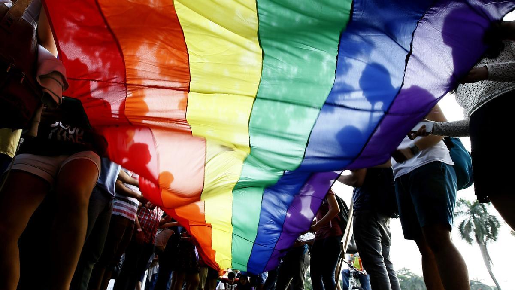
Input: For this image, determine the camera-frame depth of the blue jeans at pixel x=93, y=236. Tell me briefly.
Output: 1.93 m.
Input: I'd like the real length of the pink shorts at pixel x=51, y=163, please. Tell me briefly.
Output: Somewhere around 0.35 m.
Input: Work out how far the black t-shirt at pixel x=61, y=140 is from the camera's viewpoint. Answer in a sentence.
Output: It's 1.43 m away.
